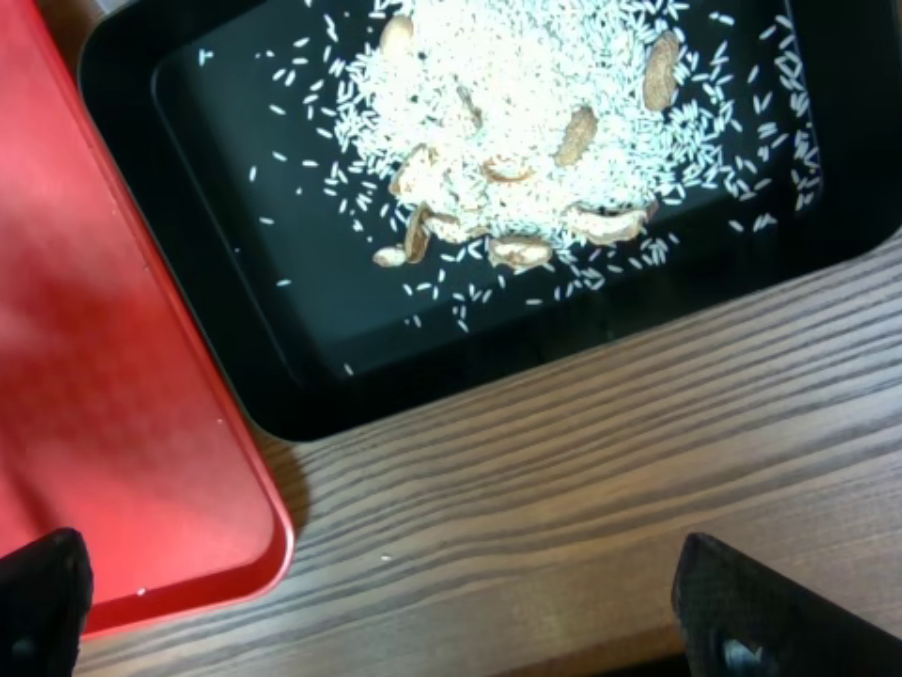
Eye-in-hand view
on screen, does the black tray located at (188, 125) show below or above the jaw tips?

above

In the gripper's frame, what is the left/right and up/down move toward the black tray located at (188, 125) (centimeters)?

8.7 left; 4.5 up

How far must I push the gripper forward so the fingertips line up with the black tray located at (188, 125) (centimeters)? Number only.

21.1

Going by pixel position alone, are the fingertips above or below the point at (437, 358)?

below

